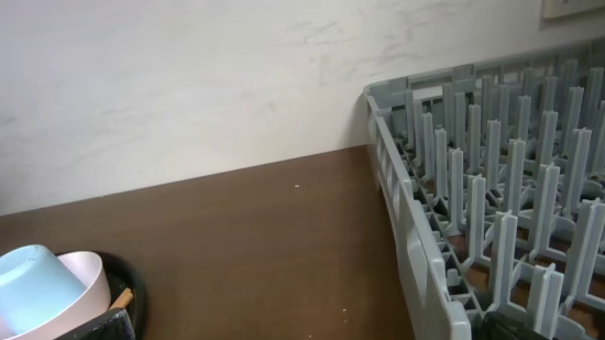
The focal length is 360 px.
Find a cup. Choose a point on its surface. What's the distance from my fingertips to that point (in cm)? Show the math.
Where the fingertips would meet: pixel (299, 327), depth ≈ 9.5 cm
Cup: pixel (31, 286), depth ≈ 32.4 cm
Forward = object depth − fingertip depth = 32.4 − 9.5 = 22.9 cm
Right of the fingertips ≈ -24.6 cm
Down from the fingertips ≈ 4.8 cm
Total distance = √(forward² + right² + down²) = √(22.9² + (-24.6)² + 4.8²) = 34.0 cm
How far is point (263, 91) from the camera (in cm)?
57.0
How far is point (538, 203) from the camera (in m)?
0.299
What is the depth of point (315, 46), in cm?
53.6
